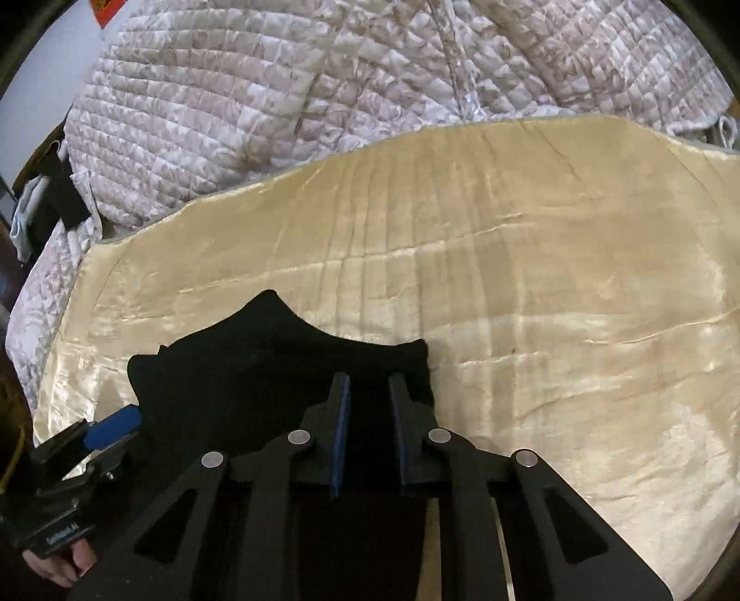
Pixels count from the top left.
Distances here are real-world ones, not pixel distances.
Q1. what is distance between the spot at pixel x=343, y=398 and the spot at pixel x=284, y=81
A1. 0.348 meters

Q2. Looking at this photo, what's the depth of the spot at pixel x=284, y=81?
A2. 0.245 meters

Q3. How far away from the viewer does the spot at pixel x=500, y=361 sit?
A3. 0.112 meters

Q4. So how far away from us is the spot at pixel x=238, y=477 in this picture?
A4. 0.061 meters

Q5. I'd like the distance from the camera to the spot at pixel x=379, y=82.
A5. 0.265 meters

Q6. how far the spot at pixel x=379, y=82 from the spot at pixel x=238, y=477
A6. 0.384 meters

